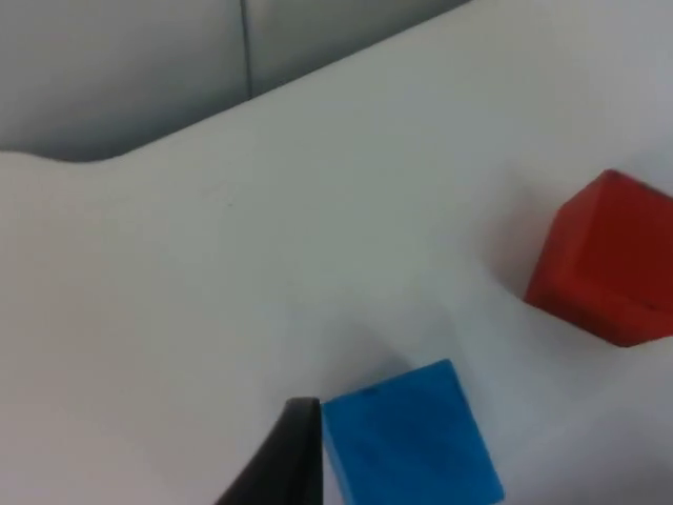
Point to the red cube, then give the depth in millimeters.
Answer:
[605, 258], 246 millimeters

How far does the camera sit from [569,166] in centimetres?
31.3

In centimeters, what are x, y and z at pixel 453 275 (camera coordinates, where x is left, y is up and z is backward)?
(-5.1, -0.5, -28.9)

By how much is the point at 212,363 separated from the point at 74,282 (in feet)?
0.22

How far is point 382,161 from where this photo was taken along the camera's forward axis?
0.30m

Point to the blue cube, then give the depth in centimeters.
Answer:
(409, 440), 21.7 centimeters

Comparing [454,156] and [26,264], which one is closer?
[26,264]

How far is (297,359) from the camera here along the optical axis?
0.882 feet

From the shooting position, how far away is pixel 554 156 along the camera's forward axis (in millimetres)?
314

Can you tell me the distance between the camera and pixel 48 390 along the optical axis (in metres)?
0.26

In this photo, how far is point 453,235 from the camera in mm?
295

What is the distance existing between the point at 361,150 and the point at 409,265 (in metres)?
0.06

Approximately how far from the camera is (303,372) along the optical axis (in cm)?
26.7

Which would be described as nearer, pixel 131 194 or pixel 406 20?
pixel 131 194

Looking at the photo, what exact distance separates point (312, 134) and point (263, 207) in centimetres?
4.4

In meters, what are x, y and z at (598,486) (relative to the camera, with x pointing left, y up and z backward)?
(-0.105, -0.091, -0.266)

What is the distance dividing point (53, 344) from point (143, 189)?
7.5cm

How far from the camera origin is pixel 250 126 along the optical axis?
301mm
